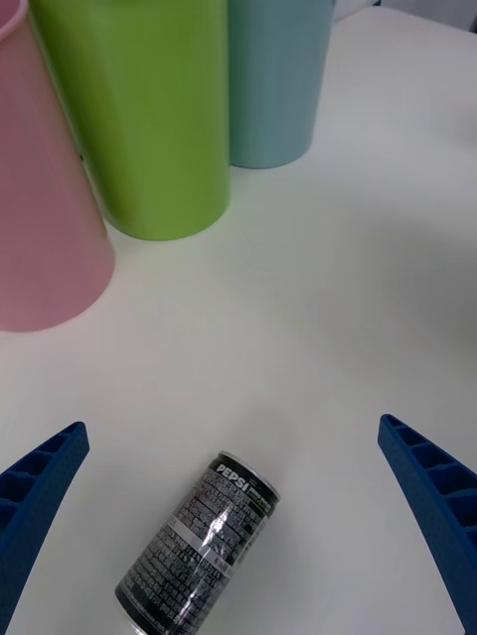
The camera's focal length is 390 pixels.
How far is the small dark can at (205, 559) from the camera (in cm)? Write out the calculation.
Physical span ≈ 5.1 cm
Opposite edges: (161, 527), (231, 578)
Apparent span = √((231 - 161)² + (578 - 527)²) = 87 px
Distance = focal length · physical span / apparent span = 390 · 5.1 / 87 = 22.9 cm
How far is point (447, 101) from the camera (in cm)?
57.4
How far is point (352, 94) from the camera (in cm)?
58.9
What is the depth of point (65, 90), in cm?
30.9
